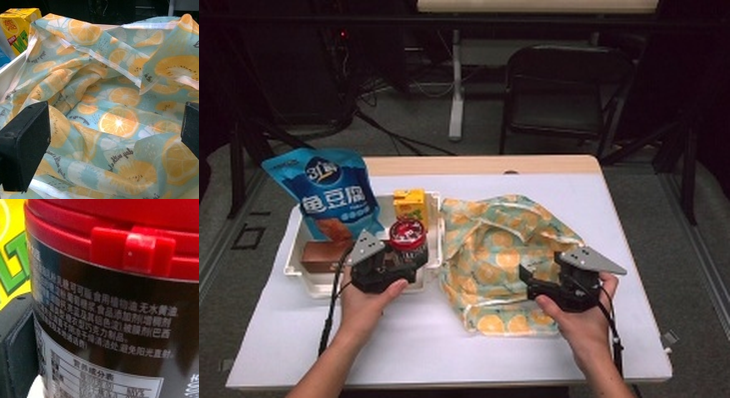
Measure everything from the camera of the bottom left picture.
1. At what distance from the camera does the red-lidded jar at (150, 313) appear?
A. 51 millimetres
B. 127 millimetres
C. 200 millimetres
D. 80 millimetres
A
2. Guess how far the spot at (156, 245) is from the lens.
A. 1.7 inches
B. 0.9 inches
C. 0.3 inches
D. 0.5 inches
A
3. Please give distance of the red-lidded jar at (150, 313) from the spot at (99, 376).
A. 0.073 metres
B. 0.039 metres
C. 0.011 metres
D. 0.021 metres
D
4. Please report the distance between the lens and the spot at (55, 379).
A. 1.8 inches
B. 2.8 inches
B
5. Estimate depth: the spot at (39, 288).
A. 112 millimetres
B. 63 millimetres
B
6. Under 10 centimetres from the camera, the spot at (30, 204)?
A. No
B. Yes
B
